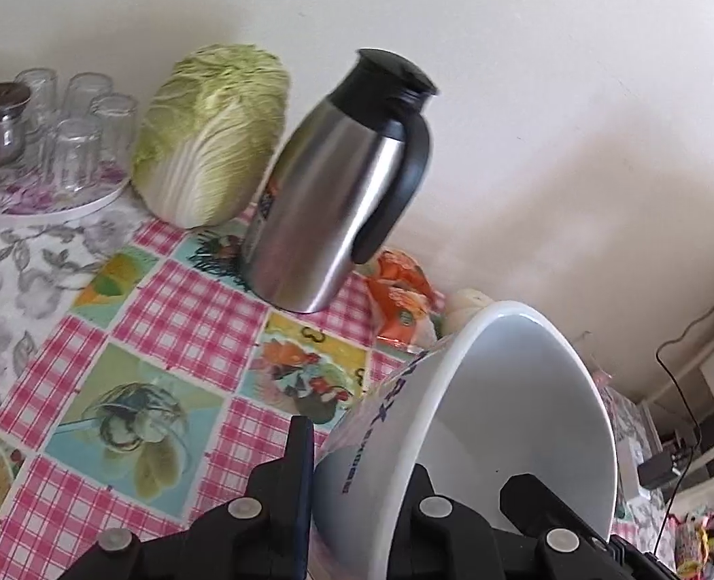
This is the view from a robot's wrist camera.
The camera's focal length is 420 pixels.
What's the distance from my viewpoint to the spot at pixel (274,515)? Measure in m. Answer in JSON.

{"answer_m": 0.073}

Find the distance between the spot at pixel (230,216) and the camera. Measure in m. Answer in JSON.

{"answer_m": 0.459}

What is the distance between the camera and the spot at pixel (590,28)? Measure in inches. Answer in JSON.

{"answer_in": 15.6}

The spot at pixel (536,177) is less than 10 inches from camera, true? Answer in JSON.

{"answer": false}

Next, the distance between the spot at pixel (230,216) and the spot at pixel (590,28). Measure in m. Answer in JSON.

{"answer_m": 0.516}

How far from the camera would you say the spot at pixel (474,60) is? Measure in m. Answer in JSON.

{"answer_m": 0.450}

